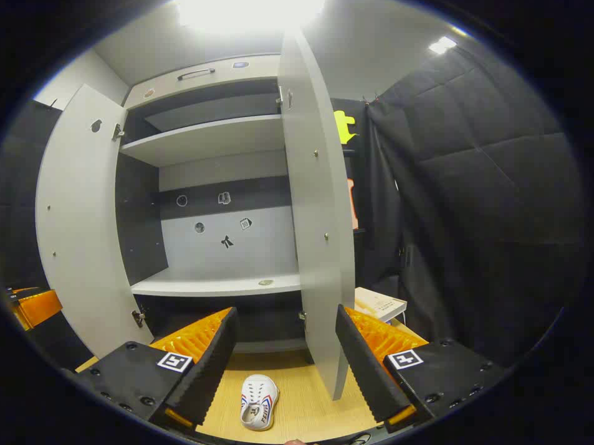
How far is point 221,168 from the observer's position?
0.660 m

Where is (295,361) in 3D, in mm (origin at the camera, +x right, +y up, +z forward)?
(4, -461, 442)

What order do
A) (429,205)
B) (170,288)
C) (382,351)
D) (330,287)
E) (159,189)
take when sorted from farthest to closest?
(429,205) > (159,189) > (170,288) > (330,287) > (382,351)

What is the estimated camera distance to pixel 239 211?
67.6 centimetres

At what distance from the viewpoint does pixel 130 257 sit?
40.3cm

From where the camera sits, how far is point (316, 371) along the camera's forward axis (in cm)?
39.3

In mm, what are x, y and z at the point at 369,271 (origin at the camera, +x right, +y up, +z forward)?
(389, -291, 978)

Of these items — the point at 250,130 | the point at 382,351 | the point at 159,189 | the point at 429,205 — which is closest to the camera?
the point at 382,351

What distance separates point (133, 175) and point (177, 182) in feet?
0.652

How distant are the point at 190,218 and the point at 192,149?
28.6 centimetres

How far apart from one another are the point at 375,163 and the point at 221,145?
31.51 inches

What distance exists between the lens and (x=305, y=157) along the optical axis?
0.233 meters

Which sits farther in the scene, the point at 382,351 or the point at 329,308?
the point at 329,308

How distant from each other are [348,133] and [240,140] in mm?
673

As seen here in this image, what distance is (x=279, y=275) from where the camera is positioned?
495 mm

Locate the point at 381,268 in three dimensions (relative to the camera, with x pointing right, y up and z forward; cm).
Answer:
(45.5, -27.7, 96.8)

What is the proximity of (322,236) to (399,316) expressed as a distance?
3.490 ft

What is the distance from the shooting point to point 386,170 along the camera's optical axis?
956mm

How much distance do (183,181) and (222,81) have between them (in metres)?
0.431

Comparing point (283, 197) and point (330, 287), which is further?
point (283, 197)

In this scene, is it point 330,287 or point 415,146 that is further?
point 415,146

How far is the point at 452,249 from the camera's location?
0.626 metres

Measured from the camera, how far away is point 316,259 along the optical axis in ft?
0.789
